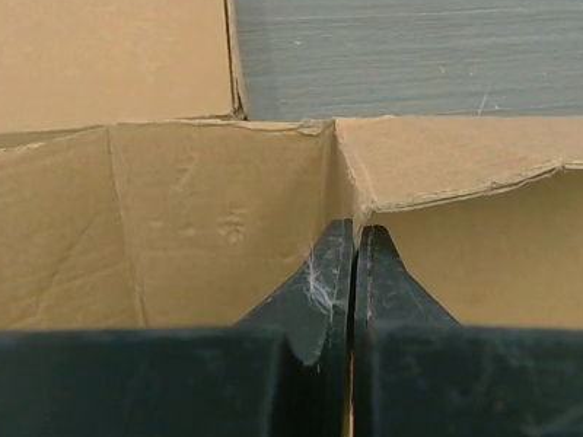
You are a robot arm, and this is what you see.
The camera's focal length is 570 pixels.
Operator: Quick sanity check: pixel x=315, y=195 more than 8.3 centimeters out from the camera?
Robot: Yes.
Operator: Please report the distance between the lens and pixel x=577, y=235. Answer in cm. Leave out the unit.
Robot: 20
Operator: does pixel x=299, y=197 sit closer to the lens than pixel x=171, y=37 does
Robot: Yes.
Operator: What depth would a depth sensor at the camera report for pixel x=198, y=44 (cm)? Leave out the unit.
Robot: 33
Operator: Depth estimate for pixel x=502, y=102, please. Answer in cm. Leave out the unit.
Robot: 39
Operator: What's the z-distance of pixel x=502, y=335 from the camera (cm)? Leave out the unit.
Robot: 3
